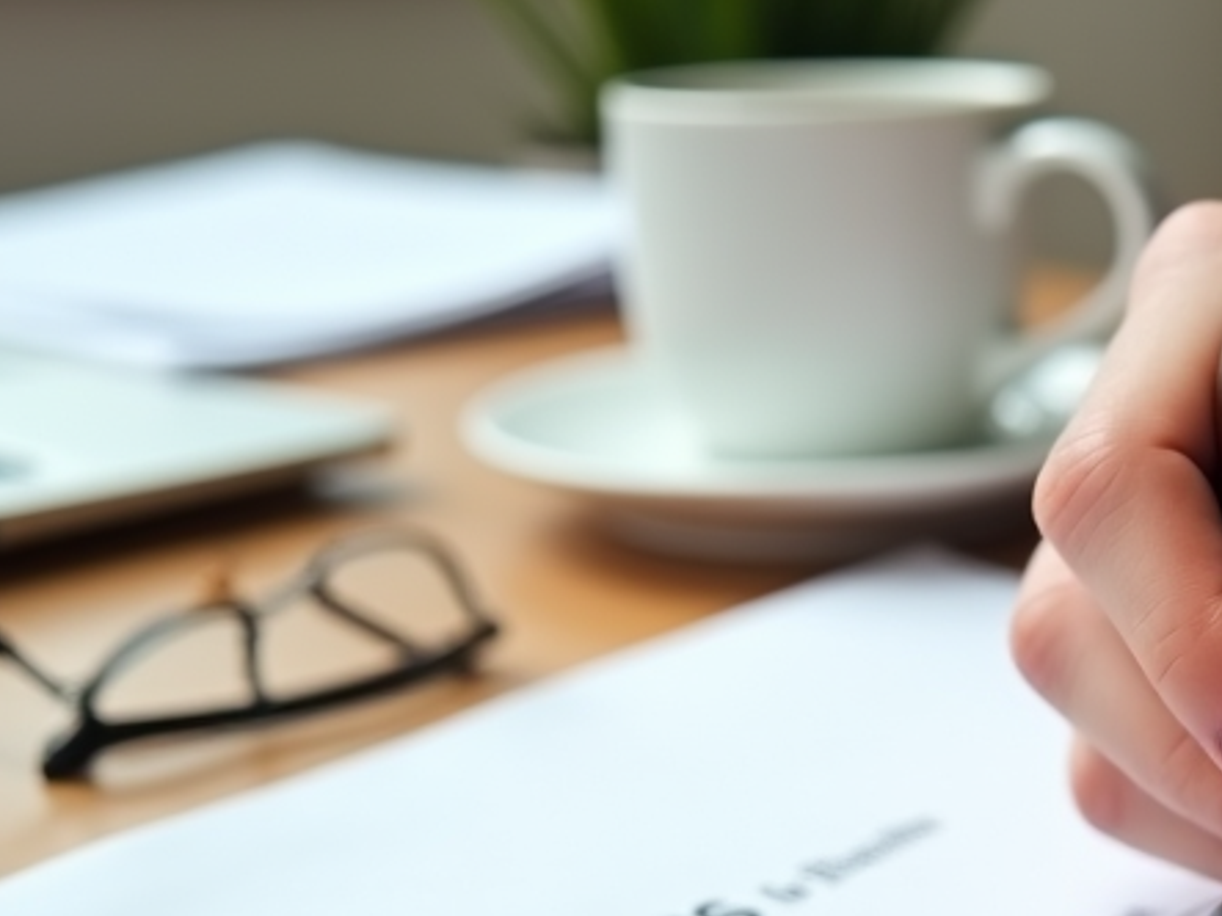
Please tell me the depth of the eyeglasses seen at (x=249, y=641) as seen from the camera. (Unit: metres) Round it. around 0.61 m
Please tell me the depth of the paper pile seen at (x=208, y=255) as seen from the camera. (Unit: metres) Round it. around 0.90 m
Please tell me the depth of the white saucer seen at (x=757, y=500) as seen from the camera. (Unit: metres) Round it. around 0.67 m
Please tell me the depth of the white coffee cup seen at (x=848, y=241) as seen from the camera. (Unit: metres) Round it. around 0.68 m
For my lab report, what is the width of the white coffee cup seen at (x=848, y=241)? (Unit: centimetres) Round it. around 11 cm
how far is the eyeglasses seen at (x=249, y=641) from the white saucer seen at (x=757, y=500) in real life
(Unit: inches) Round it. around 4 in
